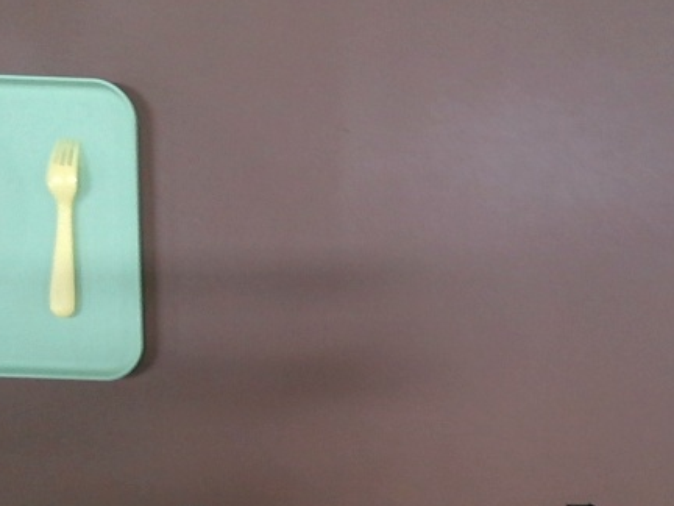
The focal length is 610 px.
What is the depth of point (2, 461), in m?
0.567
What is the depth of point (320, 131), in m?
0.522
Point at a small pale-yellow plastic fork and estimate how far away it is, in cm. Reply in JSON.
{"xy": [61, 174], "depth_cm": 52.0}
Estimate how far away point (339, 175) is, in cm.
52.7
